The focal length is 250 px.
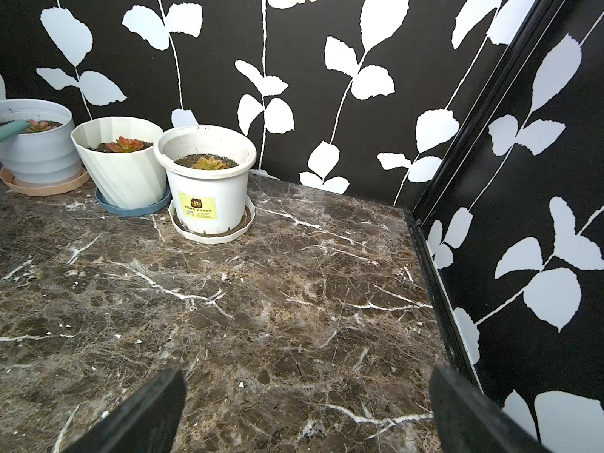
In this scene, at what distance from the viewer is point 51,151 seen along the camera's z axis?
451mm

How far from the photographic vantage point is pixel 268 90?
1.939 ft

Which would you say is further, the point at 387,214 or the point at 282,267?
the point at 387,214

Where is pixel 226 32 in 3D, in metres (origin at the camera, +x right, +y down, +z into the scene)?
(-0.155, -0.372, 0.532)

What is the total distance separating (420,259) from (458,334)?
0.523 feet

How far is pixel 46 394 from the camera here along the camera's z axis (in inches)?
11.08

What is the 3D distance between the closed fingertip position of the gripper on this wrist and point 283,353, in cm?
29.6

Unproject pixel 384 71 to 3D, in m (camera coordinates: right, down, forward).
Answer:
(0.175, -0.307, 0.548)

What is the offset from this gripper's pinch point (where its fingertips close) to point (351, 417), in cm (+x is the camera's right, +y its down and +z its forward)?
(6.4, 17.9, 23.0)

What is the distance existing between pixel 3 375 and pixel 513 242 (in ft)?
2.418

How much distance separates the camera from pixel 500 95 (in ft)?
1.741

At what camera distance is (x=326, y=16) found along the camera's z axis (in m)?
0.502

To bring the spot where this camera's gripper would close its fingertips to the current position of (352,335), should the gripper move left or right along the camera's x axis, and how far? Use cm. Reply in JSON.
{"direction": "right", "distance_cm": 8.0}

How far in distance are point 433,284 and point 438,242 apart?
146mm

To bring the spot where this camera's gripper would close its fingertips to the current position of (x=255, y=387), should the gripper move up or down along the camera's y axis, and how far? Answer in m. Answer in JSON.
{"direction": "down", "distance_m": 0.143}

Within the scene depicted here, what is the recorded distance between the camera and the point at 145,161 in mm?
444

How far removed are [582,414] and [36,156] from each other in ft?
2.854

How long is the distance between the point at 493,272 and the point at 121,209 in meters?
0.702

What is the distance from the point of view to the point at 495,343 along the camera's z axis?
0.432 m

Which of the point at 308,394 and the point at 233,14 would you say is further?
the point at 233,14

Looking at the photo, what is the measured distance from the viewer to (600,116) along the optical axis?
34.8 cm

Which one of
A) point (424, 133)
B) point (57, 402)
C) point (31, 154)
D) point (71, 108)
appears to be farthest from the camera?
point (71, 108)

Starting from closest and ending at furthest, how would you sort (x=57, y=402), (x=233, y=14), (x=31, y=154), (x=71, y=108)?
(x=57, y=402) → (x=31, y=154) → (x=233, y=14) → (x=71, y=108)

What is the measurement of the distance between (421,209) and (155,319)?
680mm

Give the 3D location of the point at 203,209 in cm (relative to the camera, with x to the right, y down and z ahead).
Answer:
(-17.3, -2.7, 44.9)

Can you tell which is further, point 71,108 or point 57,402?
point 71,108

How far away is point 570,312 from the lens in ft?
1.092
